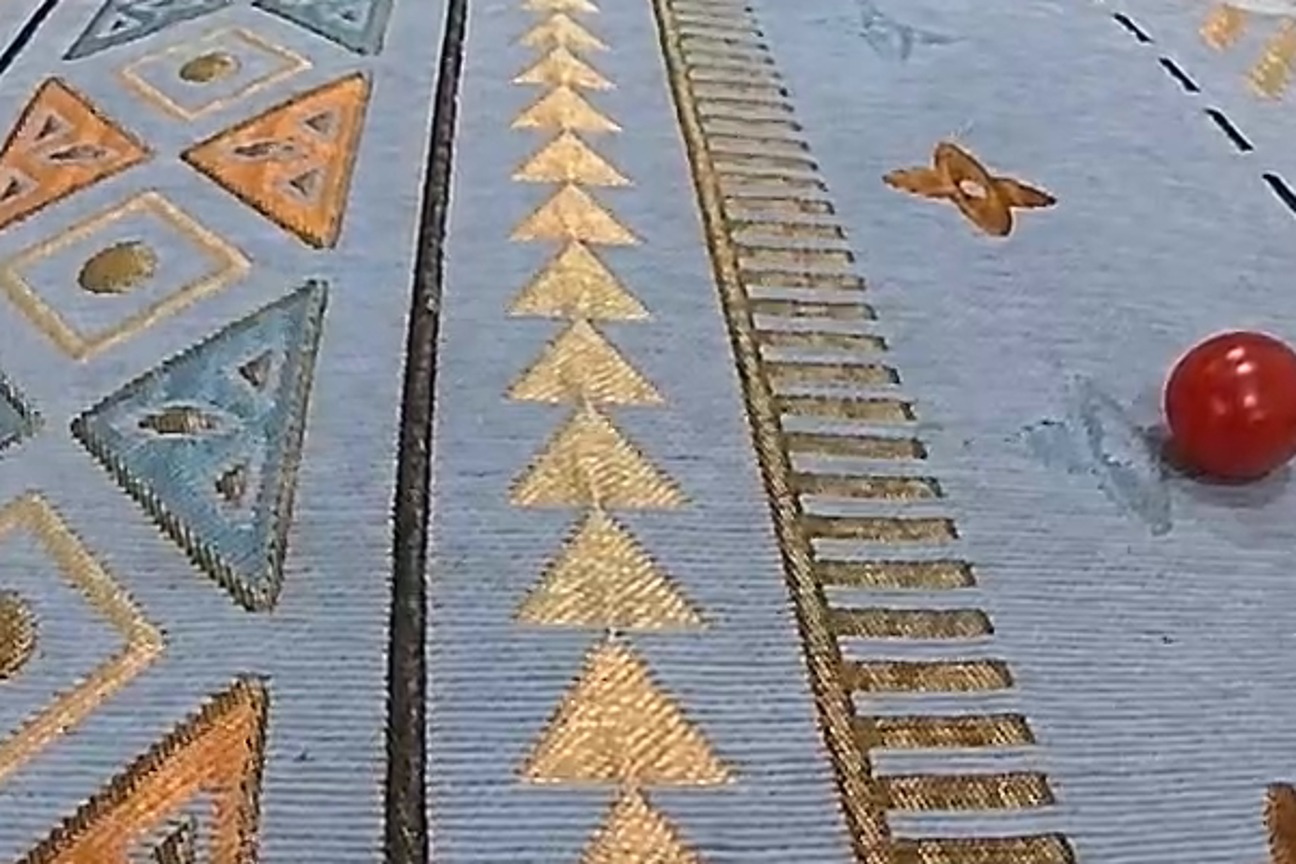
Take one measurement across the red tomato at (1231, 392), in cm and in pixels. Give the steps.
Physical size ≈ 2.6 cm
Endpoints: (1206, 341), (1271, 470)
Size in the image = sqrt((1271 - 1206)^2 + (470 - 341)^2) = 144 px
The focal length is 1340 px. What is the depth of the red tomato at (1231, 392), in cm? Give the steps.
Distance from the camera = focal length * physical size / size in the image = 1340 * 2.6 / 144 = 24.2 cm
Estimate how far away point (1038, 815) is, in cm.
18.2
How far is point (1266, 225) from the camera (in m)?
0.332
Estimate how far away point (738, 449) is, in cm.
22.5
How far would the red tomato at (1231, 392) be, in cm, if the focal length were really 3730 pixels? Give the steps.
Distance from the camera = focal length * physical size / size in the image = 3730 * 2.6 / 144 = 67.3 cm
